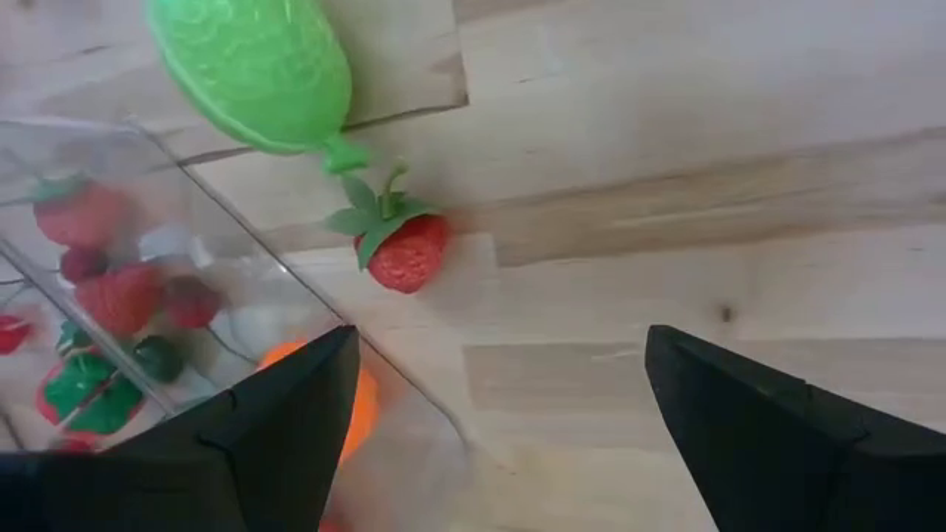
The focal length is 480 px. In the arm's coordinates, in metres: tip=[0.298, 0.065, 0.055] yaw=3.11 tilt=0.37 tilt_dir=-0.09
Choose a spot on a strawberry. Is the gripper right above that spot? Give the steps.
Strawberry: at (407, 251)
Going straight down, the gripper lands at: (569, 257)
Offset right in the picture: about -0.049 m
Offset up in the picture: about 0.003 m
Picture right, in the arm's axes = (cos(yaw), sin(yaw)) = (cos(3.11), sin(3.11)) = (-1.000, 0.032)
Picture up, in the arm's axes = (-sin(yaw), cos(yaw)) = (-0.032, -1.000)
Move = offset right * picture right + offset up * picture up = -0.049 * (-1.000, 0.032) + 0.003 * (-0.032, -1.000) = (0.049, -0.005) m
New position = tip + move = (0.298, 0.065) + (0.049, -0.005) = (0.347, 0.060) m
Length of the move = sqrt(0.049^2 + (-0.005)^2) = 0.049 m
Lined up (within 0.02 m)? 0.049 >= 0.02, so no
